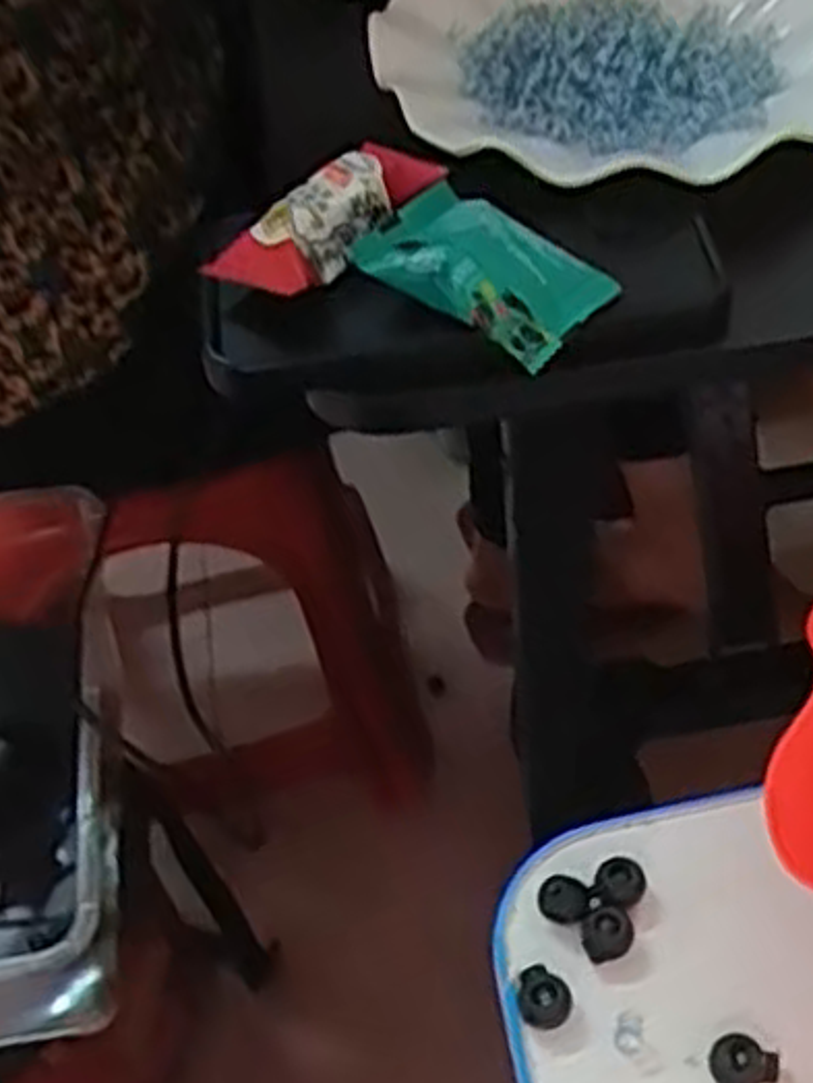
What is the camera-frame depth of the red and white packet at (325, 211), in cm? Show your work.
Edge pixels: (202, 272), (447, 172)
Real size across the line of sight ~ 8.3 cm
Size in pixels = sqrt((447 - 202)**2 + (272 - 172)**2) = 265 px
Focal length ~ 1290 px
Depth = focal length * real size / size in pixels = 1290 * 8.3 / 265 = 40.4 cm
